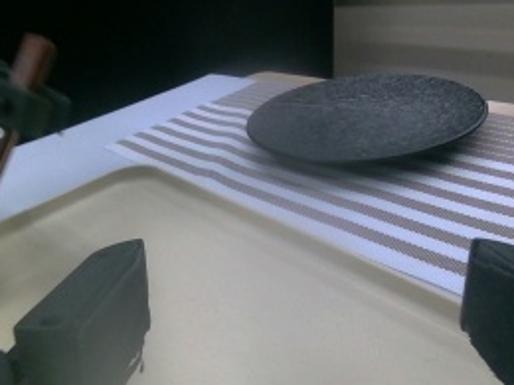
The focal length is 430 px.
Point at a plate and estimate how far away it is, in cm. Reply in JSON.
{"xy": [376, 117], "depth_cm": 40.3}
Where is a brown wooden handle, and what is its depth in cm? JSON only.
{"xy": [34, 54], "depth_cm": 24.6}
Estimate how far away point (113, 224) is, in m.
0.320
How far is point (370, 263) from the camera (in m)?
0.228
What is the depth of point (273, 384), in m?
0.186
